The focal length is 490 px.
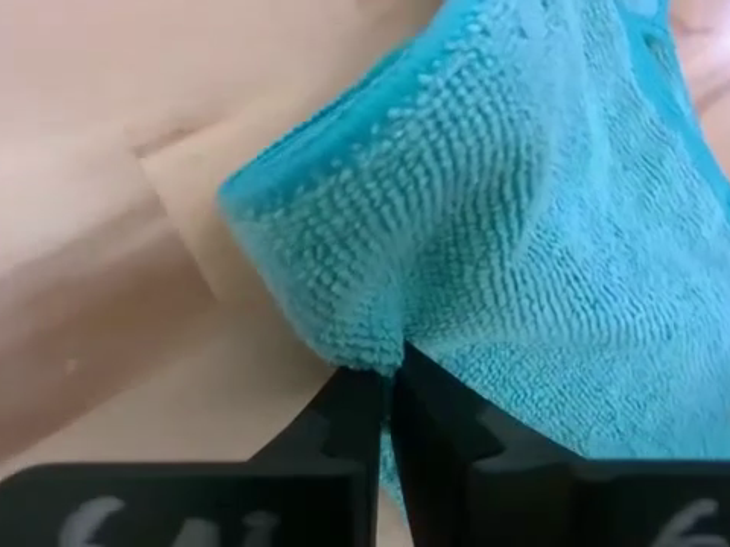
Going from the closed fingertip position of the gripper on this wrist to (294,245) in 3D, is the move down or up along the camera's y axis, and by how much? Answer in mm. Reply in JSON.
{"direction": "up", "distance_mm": 25}

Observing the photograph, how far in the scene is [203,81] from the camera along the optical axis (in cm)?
9.8

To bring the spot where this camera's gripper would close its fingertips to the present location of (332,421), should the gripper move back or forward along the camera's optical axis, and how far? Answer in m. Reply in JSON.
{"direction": "back", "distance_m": 0.042}

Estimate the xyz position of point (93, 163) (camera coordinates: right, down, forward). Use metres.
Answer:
(-0.050, -0.020, 0.087)

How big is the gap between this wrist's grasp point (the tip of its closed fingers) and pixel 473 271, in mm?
29

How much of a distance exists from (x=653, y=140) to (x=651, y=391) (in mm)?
74

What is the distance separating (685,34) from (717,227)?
0.071m

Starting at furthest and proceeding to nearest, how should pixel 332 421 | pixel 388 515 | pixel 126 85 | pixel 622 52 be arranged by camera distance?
pixel 622 52
pixel 388 515
pixel 126 85
pixel 332 421

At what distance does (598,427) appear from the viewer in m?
0.141

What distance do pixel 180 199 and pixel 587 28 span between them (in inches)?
4.52

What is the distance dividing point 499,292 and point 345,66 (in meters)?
0.063

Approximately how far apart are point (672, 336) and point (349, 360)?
4.42 inches

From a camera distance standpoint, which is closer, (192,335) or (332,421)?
(332,421)

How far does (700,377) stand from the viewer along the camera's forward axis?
16.1 centimetres

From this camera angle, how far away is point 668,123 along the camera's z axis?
151 mm

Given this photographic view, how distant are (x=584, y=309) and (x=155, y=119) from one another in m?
0.111

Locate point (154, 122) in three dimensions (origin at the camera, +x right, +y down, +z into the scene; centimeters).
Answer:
(-4.1, -2.9, 9.3)

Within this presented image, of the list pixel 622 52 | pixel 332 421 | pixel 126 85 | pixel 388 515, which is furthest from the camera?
pixel 622 52

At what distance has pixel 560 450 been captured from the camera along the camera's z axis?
62 mm

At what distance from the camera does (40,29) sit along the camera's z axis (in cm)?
8.4

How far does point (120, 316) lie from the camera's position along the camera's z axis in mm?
88

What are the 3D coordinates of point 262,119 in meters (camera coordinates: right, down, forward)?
(-0.022, -0.033, 0.103)

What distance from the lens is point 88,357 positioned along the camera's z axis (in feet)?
0.279

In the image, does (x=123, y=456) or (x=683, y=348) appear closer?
(x=123, y=456)

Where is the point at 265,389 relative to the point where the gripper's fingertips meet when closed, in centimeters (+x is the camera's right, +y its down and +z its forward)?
(-2.4, 0.4, -1.0)

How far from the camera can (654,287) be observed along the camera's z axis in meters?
0.147

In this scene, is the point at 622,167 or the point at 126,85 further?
the point at 622,167
